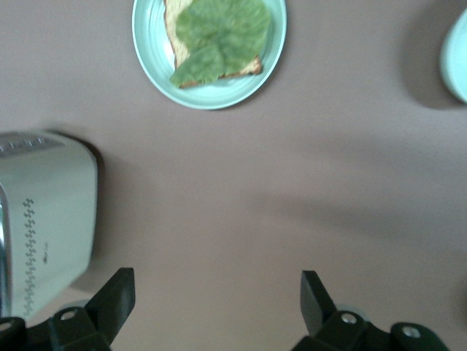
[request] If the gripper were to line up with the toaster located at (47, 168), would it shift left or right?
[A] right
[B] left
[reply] [B]
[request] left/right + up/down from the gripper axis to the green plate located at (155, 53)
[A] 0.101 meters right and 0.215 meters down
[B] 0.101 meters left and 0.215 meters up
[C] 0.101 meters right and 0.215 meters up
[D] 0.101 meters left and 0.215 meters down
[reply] [B]
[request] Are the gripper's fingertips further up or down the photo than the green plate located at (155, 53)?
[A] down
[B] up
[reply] [A]
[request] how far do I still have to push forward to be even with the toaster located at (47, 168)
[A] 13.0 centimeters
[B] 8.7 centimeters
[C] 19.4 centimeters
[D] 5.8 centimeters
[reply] [C]
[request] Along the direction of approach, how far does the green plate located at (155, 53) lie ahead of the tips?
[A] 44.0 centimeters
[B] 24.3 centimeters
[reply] [B]
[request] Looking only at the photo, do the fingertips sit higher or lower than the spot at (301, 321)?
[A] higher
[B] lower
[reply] [A]
